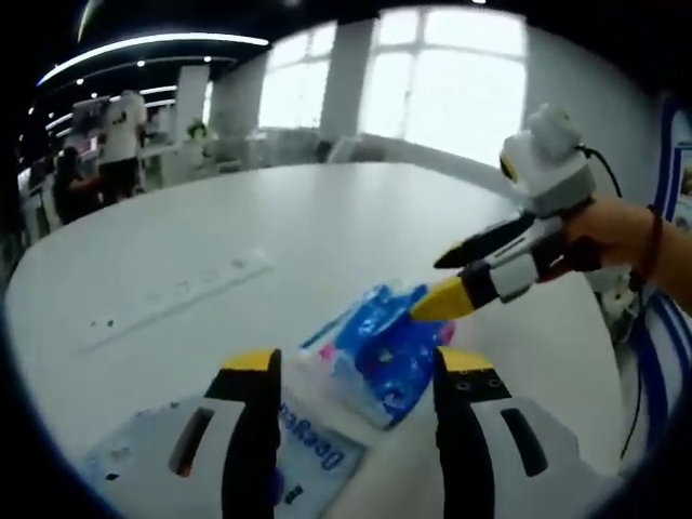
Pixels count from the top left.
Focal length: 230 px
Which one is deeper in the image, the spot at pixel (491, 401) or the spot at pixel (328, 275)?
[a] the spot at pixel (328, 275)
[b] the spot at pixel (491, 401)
[a] the spot at pixel (328, 275)
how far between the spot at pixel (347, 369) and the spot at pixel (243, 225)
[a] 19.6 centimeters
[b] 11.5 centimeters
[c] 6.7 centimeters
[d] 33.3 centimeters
[d] 33.3 centimeters
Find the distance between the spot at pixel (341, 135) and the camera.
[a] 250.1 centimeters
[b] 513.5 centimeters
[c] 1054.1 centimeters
[a] 250.1 centimeters
